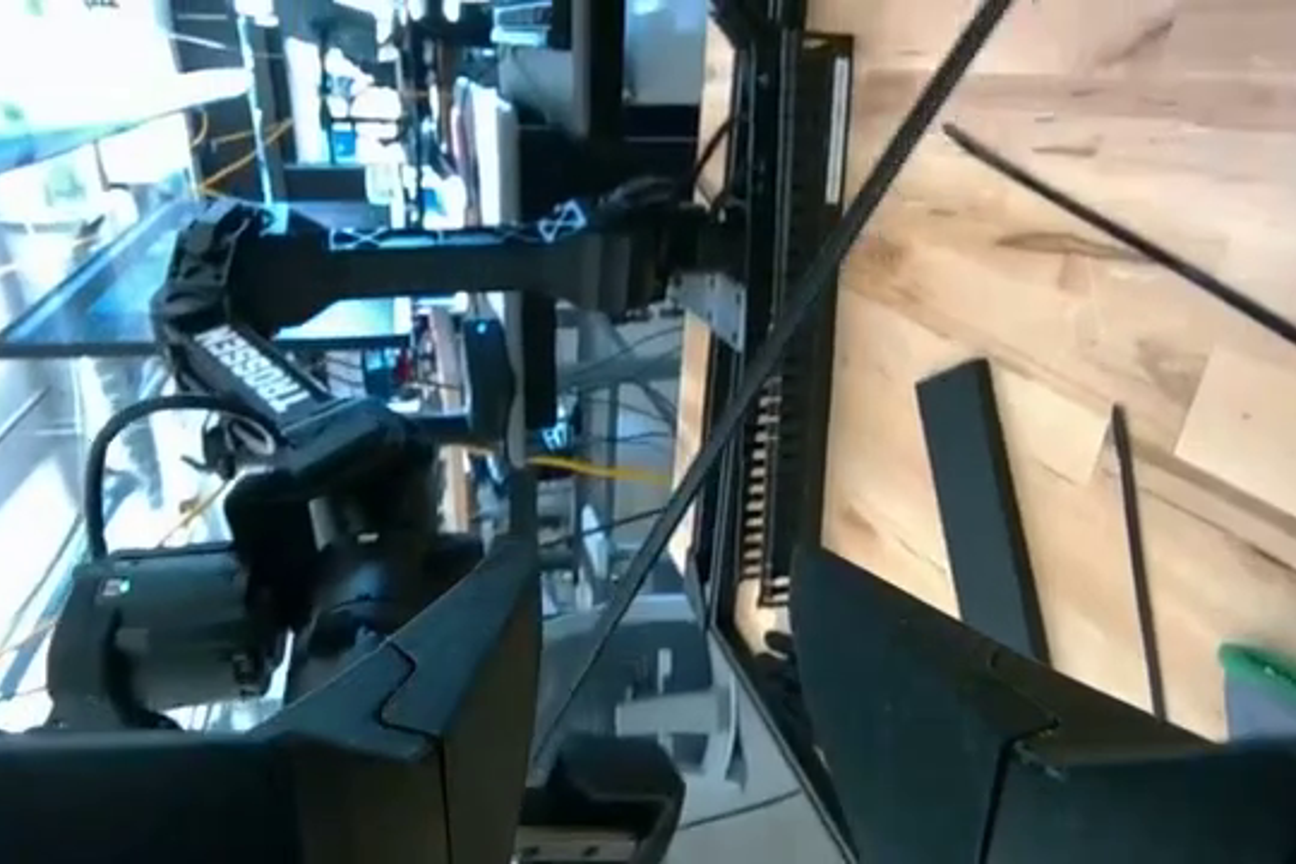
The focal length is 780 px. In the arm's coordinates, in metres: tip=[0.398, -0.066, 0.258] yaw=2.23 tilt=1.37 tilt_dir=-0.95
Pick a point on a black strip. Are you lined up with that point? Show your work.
Black strip: at (958, 409)
Spot straight below the gripper: right of the image
Gap right in the image: about -0.262 m
Gap up in the image: about -0.059 m
Image right, in the arm's axes = (cos(yaw), sin(yaw)) = (cos(2.23), sin(2.23)) = (-0.612, 0.790)
Image up, in the arm's axes = (-sin(yaw), cos(yaw)) = (-0.790, -0.612)
Move = gap right * image right + gap up * image up = -0.262 * (-0.612, 0.790) + (-0.059) * (-0.790, -0.612) = (0.207, -0.171) m
Goal = tip + move = (0.398, -0.066) + (0.207, -0.171) = (0.605, -0.237) m
Distance to move = sqrt(0.207^2 + (-0.171)^2) = 0.268 m
Lined up (within 0.02 m)? 0.268 >= 0.02, so no
